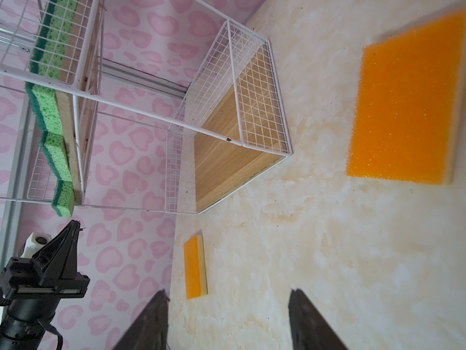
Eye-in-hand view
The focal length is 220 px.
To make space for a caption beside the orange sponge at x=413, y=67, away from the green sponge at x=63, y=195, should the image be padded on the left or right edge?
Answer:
right
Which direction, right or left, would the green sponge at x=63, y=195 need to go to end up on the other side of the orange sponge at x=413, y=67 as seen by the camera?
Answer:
right
